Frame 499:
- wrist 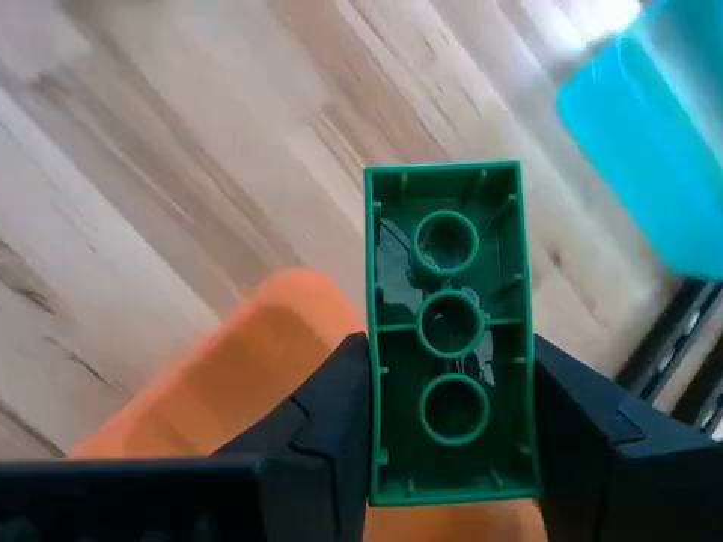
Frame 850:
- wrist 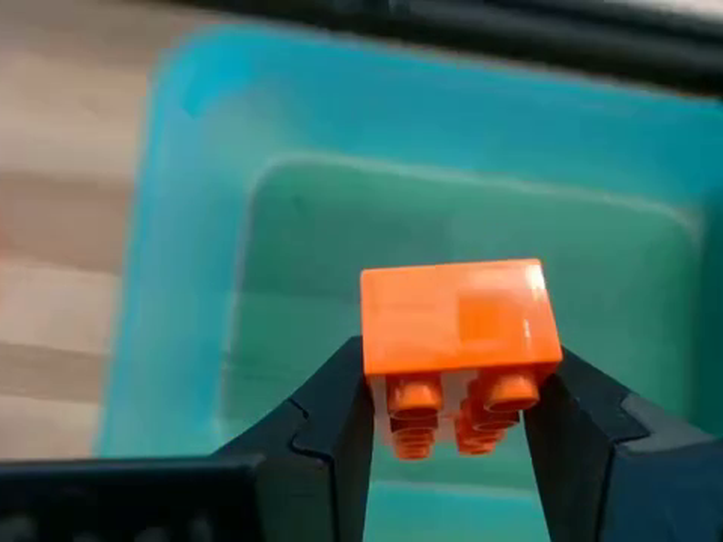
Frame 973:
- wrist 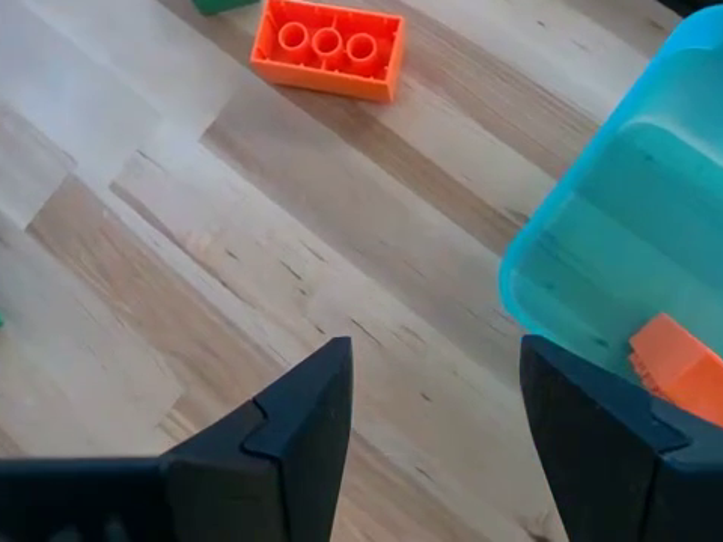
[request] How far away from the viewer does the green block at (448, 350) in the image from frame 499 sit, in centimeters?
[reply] 9.5 cm
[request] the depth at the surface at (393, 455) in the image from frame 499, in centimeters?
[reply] 9.1 cm
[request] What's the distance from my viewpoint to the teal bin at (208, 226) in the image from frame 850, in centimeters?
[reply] 15.9 cm
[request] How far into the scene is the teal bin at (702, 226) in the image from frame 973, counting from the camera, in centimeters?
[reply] 20.8 cm
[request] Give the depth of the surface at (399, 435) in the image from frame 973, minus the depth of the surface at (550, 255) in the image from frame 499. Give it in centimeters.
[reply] -10.1 cm
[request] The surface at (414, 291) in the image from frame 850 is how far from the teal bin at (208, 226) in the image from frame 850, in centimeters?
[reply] 9.9 cm
